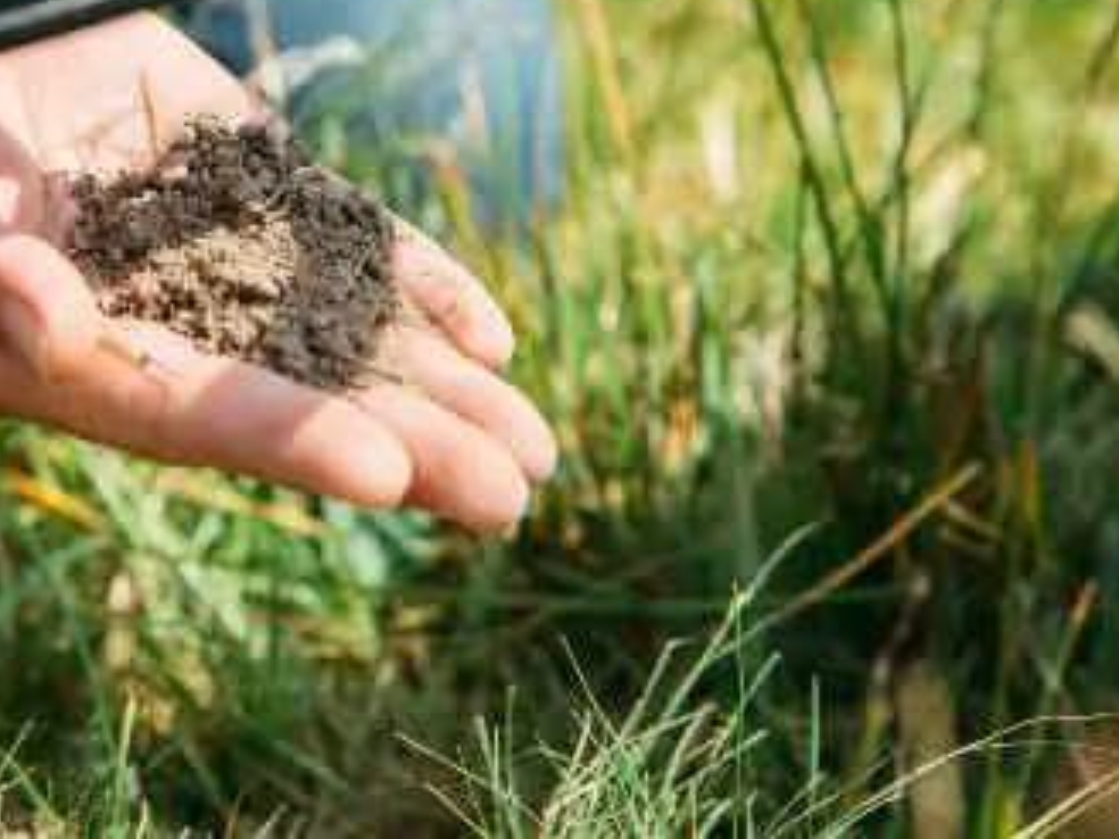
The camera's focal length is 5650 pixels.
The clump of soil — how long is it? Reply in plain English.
About 72 mm, I think.

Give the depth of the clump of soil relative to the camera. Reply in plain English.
It's about 1116 mm away.

